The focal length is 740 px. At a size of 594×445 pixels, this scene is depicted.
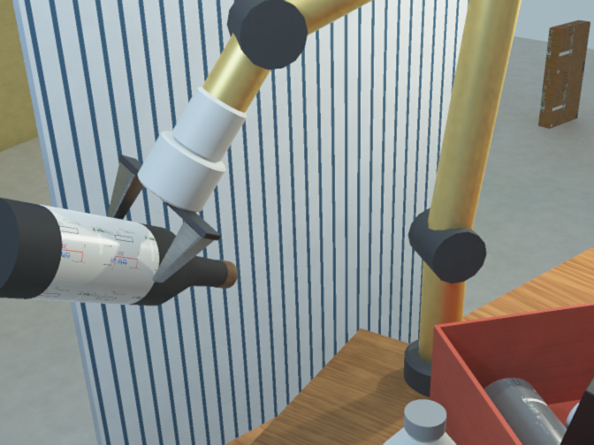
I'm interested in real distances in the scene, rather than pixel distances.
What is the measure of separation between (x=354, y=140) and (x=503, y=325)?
492mm

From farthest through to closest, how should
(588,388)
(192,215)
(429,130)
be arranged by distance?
(429,130), (192,215), (588,388)

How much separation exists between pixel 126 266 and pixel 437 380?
318 mm

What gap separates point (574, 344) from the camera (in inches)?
29.70

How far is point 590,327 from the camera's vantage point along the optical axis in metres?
0.749

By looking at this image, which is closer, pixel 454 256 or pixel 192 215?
pixel 192 215

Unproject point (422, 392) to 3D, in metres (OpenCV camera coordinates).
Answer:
(0.134, 0.182, 0.799)

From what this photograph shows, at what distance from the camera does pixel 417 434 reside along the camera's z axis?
1.759 ft

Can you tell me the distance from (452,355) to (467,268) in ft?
0.328

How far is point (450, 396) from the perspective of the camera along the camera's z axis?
69.2 cm

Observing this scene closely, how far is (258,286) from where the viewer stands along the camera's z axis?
3.681ft

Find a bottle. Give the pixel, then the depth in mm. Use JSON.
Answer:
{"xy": [72, 257], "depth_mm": 571}

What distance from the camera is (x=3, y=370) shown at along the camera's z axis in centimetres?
215.4

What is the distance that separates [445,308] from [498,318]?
6.0 centimetres

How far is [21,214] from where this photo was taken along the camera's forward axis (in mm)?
541

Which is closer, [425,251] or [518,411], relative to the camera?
[518,411]

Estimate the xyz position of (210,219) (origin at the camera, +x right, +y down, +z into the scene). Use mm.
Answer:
(-119, -4, 1023)

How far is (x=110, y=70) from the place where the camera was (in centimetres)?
85.8
